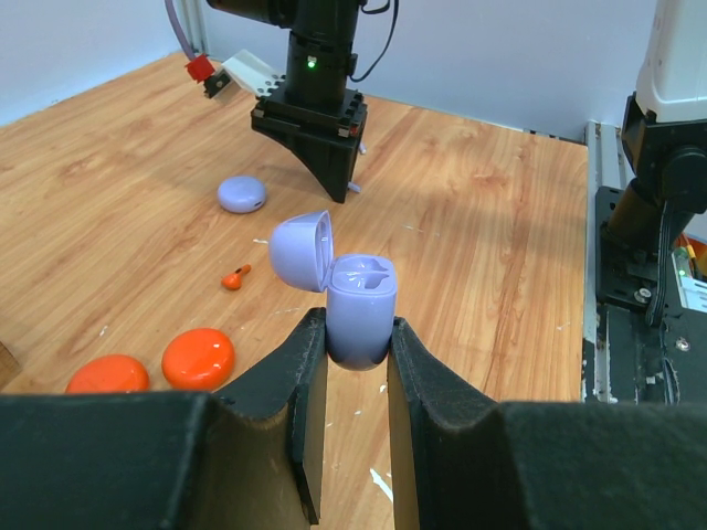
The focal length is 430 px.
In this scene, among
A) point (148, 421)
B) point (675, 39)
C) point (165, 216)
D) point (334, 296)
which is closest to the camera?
point (148, 421)

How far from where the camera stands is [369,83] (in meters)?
0.767

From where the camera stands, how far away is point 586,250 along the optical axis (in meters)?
0.441

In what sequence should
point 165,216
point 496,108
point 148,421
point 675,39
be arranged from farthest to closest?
1. point 496,108
2. point 165,216
3. point 675,39
4. point 148,421

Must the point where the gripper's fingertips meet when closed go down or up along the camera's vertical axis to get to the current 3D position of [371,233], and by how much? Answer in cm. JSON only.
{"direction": "up", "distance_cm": 5.4}

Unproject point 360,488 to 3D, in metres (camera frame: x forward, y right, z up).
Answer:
(0.260, 0.000, -0.133)

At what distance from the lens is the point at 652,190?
375 mm

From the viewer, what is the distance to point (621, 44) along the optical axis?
0.599m

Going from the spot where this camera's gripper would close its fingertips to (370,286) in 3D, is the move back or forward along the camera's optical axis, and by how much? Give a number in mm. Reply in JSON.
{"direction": "back", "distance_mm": 25}

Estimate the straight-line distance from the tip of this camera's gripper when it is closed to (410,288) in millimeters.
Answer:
239

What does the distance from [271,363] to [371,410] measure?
8.55 inches

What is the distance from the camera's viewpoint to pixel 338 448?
277mm

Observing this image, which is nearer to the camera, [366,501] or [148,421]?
[148,421]

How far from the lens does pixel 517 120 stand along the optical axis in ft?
2.346

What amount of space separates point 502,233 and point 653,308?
0.151 metres

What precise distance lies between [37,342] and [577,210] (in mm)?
535

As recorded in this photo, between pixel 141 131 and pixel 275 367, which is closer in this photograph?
pixel 275 367

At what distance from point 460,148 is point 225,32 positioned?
535mm

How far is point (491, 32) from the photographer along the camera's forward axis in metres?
0.647

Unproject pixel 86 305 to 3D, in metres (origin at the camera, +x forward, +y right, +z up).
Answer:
(0.346, -0.221, -0.029)

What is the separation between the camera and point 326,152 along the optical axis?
0.424 meters

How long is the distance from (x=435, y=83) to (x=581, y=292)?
47.5 cm

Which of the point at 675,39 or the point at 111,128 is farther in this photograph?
the point at 111,128

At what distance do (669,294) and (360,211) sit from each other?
0.305 meters

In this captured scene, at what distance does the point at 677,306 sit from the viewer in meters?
0.382

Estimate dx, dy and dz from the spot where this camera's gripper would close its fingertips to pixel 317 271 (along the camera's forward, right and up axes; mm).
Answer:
(-27, -11, 18)

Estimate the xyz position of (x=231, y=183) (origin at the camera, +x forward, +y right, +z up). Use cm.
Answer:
(44.7, -13.4, 8.8)
